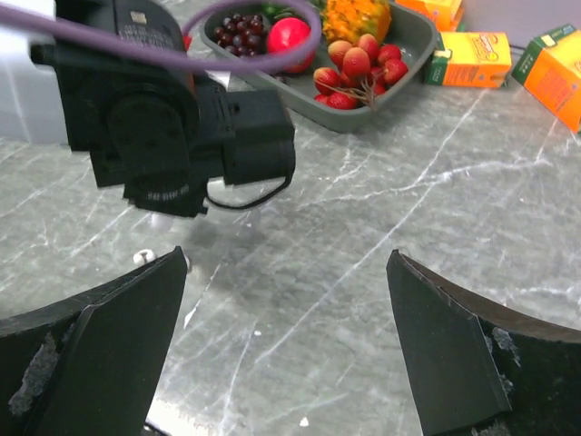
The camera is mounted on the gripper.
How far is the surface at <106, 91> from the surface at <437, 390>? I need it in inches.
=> 7.1 in
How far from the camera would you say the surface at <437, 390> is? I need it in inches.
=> 3.8 in
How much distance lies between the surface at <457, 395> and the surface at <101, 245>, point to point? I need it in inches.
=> 20.0 in
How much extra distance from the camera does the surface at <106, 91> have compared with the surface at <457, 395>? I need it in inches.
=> 3.2 in
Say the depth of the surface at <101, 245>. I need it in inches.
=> 19.2 in
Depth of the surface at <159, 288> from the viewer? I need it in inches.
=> 4.8 in
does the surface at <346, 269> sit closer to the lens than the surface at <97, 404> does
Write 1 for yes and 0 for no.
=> 0
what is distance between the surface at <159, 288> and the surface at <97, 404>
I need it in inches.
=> 1.7 in
